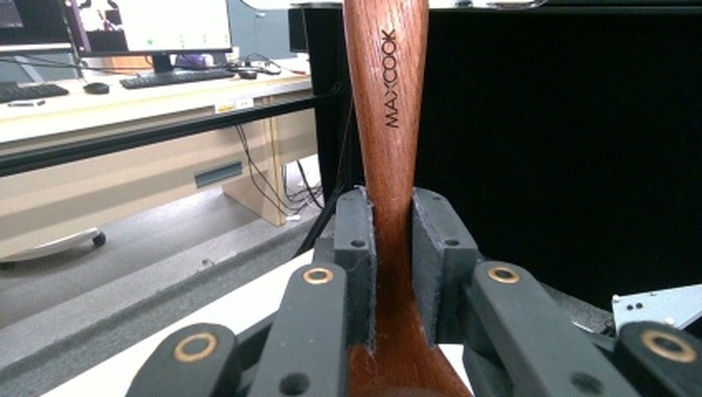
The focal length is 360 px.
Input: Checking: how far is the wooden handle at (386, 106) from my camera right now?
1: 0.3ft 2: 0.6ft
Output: 1: 0.3ft
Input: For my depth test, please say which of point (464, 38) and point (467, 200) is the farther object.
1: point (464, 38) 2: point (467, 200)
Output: 2: point (467, 200)
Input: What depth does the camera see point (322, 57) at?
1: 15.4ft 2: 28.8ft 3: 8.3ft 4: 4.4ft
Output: 4: 4.4ft
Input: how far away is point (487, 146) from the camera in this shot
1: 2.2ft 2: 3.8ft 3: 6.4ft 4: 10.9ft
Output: 2: 3.8ft
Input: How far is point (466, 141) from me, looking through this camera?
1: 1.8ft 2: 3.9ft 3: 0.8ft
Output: 2: 3.9ft
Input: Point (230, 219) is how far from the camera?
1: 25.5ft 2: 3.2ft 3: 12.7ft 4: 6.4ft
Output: 4: 6.4ft
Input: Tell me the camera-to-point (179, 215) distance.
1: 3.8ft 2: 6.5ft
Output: 2: 6.5ft
